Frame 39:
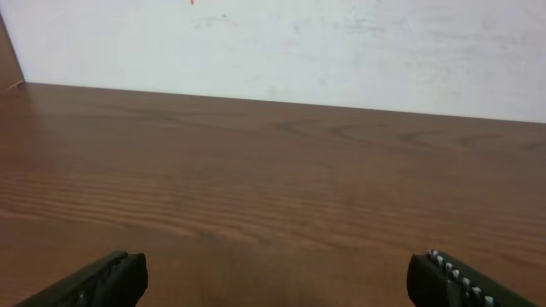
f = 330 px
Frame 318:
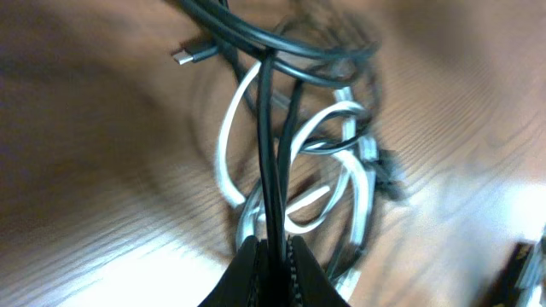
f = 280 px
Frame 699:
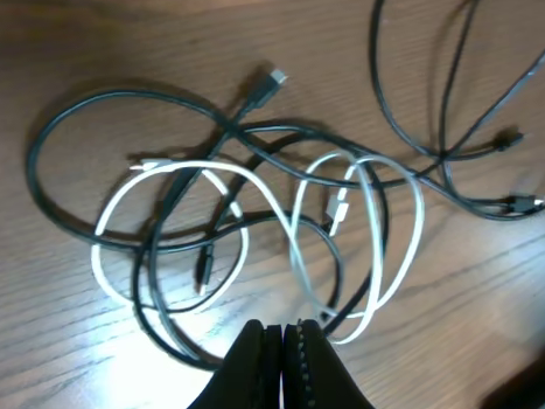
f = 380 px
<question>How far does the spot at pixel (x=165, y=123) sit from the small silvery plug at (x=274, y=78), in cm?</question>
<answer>7.0</answer>
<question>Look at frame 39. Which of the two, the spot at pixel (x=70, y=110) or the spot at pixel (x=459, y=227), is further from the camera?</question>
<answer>spot at pixel (x=70, y=110)</answer>
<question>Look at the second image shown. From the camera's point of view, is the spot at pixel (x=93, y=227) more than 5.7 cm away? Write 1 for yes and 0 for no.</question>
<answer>1</answer>
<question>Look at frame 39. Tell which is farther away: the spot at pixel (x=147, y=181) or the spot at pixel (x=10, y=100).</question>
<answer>spot at pixel (x=10, y=100)</answer>
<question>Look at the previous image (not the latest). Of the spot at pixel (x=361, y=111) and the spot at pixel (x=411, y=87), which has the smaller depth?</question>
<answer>spot at pixel (x=361, y=111)</answer>
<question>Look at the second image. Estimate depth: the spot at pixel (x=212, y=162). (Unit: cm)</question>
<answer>14.6</answer>
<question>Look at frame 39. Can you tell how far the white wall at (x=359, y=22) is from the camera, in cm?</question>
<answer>51.9</answer>
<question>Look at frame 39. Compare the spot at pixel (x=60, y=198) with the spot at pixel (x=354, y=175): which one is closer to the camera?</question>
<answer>spot at pixel (x=60, y=198)</answer>
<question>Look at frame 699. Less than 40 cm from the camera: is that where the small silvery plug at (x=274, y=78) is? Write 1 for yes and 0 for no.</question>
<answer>1</answer>
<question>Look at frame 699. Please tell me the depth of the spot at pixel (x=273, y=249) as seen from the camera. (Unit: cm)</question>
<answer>25.5</answer>
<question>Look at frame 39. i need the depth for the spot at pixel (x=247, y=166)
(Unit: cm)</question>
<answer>42.4</answer>
